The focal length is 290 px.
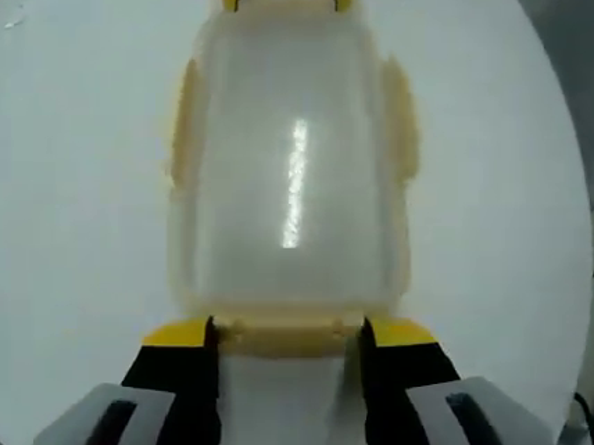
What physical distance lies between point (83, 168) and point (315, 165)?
13.6 centimetres

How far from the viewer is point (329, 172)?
142 millimetres

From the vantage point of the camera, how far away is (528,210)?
14.3 centimetres

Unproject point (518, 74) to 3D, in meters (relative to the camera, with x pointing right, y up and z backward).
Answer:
(0.176, 0.107, -0.160)

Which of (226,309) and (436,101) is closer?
(226,309)

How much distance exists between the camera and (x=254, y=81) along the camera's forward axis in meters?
0.150

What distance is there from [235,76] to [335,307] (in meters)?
0.133

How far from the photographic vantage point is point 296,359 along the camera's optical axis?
0.125 meters

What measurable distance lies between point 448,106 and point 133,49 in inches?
8.34

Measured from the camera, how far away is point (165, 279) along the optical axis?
0.132 meters

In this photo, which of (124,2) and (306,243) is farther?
(124,2)

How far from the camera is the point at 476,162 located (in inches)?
5.75

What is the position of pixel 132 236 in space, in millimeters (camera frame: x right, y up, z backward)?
(-84, -9, -135)

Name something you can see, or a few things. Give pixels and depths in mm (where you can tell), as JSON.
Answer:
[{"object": "yellow end latch", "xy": [286, 334], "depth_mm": 115}, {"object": "clear plastic food container", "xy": [289, 175]}, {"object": "round white counter", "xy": [28, 168]}]

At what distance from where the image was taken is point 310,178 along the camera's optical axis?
0.142m

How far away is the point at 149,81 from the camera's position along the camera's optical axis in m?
0.150

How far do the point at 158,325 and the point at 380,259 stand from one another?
113 mm
